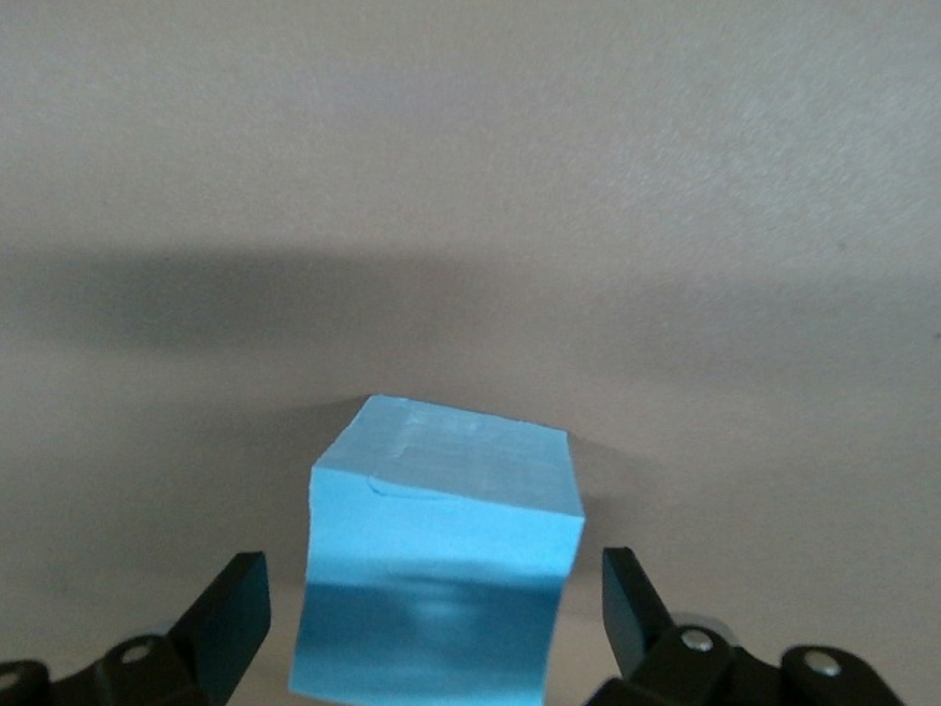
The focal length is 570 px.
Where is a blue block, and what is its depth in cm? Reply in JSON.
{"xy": [449, 518], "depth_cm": 12.2}
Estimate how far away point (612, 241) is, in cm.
16.1
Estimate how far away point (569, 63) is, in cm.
15.1
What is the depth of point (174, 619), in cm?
19.4
